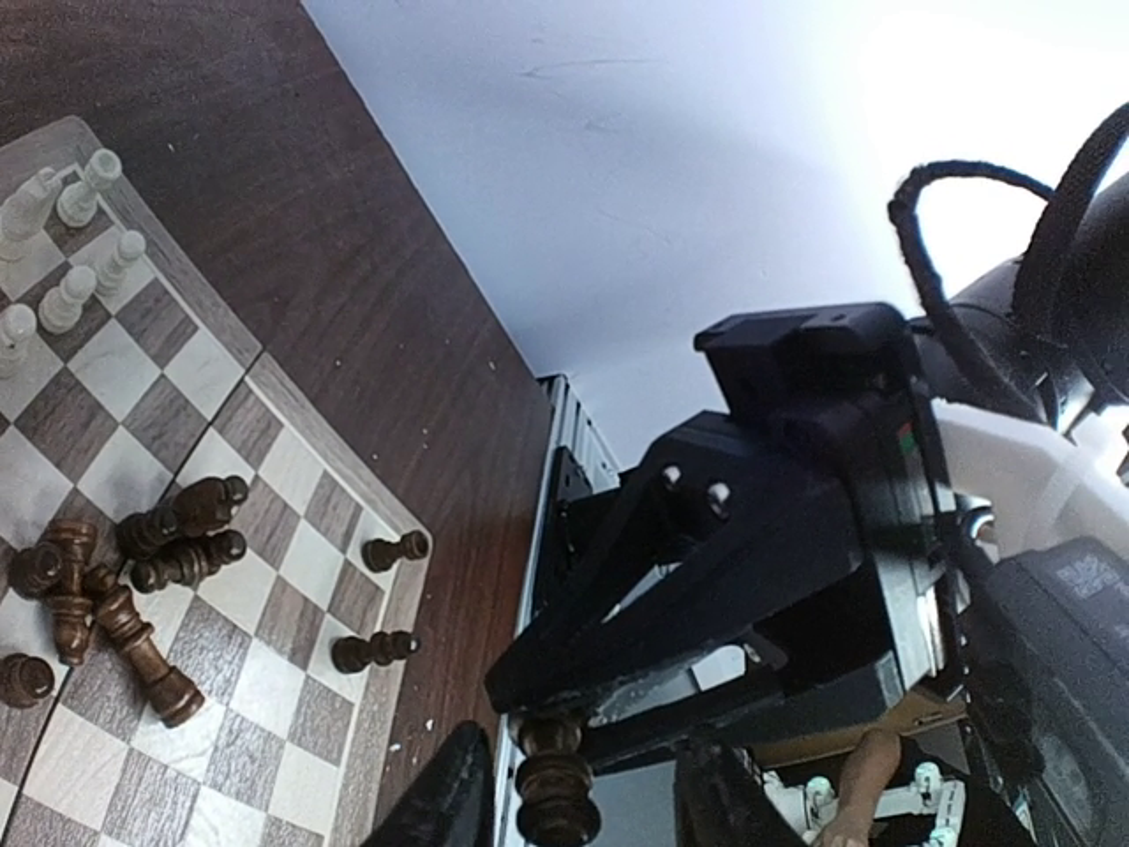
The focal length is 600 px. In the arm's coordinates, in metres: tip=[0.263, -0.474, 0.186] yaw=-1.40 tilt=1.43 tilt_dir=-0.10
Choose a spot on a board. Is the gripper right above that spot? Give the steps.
Board: at (159, 396)
Spot straight below the gripper: (587, 747)
Offset right in the picture ~ -0.068 m
Offset up in the picture ~ 0.113 m
Picture right, in the arm's axes = (cos(yaw), sin(yaw)) = (cos(-1.40), sin(-1.40)) = (0.170, -0.985)
Picture up, in the arm's axes = (-sin(yaw), cos(yaw)) = (0.985, 0.170)
Move = offset right * picture right + offset up * picture up = -0.068 * (0.170, -0.985) + 0.113 * (0.985, 0.170) = (0.100, 0.086) m
Goal = tip + move = (0.263, -0.474) + (0.100, 0.086) = (0.363, -0.388) m
Length of the move = sqrt(0.100**2 + 0.086**2) = 0.132 m
Lined up (within 0.02 m)? 0.132 >= 0.02, so no
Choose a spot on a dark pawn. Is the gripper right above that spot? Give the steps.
Dark pawn: at (381, 554)
Spot straight below the gripper: (587, 747)
Offset right in the picture ~ 0.058 m (measured in the arm's xy plane; from this camera angle, the point appears left of the landing spot)
Offset up in the picture ~ 0.128 m
Picture right, in the arm's axes = (cos(yaw), sin(yaw)) = (cos(-1.40), sin(-1.40)) = (0.170, -0.985)
Picture up, in the arm's axes = (-sin(yaw), cos(yaw)) = (0.985, 0.170)
Move = offset right * picture right + offset up * picture up = 0.058 * (0.170, -0.985) + 0.128 * (0.985, 0.170) = (0.136, -0.035) m
Goal = tip + move = (0.263, -0.474) + (0.136, -0.035) = (0.399, -0.509) m
Length of the move = sqrt(0.136**2 + (-0.035)**2) = 0.140 m
Lined up (within 0.02 m)? 0.140 >= 0.02, so no
